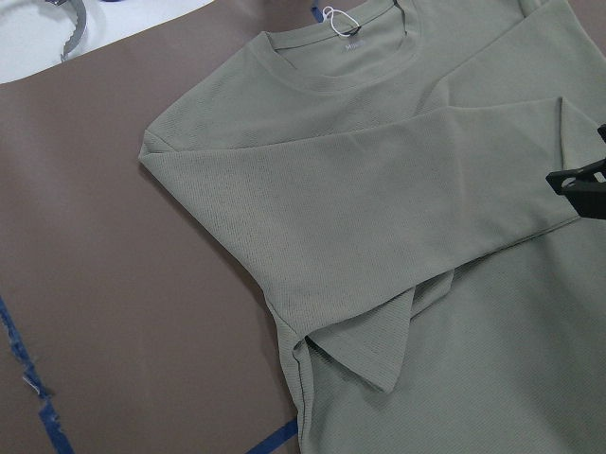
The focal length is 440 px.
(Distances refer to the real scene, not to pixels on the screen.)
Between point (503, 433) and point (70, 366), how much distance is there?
33.8 cm

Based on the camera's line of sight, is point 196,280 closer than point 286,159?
Yes

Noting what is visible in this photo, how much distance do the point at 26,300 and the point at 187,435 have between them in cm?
16.5

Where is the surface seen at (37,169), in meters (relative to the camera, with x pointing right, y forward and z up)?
(-0.234, 0.386, 0.053)

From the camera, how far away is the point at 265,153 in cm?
41.6

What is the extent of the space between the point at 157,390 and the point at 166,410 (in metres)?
0.016

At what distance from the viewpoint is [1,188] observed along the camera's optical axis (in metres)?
0.376

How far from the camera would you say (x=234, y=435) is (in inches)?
12.86

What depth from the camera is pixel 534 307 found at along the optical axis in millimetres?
388

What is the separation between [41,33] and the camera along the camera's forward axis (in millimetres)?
566

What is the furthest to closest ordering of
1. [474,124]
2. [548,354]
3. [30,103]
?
[474,124] > [30,103] > [548,354]

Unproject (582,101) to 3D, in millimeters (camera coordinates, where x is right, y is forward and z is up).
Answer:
(308, 484, 141)

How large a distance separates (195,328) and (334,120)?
0.780 ft

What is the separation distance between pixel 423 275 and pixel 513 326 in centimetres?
8.9

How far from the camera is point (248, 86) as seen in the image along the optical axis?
1.449 ft

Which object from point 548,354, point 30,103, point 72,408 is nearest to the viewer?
point 72,408

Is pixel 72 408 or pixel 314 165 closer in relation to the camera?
pixel 72 408

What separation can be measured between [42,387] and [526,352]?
15.17 inches

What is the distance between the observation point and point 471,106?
46.4 centimetres

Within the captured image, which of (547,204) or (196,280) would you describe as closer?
(196,280)

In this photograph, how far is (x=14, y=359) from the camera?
32.9 cm

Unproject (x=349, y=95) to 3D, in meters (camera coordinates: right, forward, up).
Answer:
(0.048, 0.452, 0.138)

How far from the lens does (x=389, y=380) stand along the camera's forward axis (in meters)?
0.348
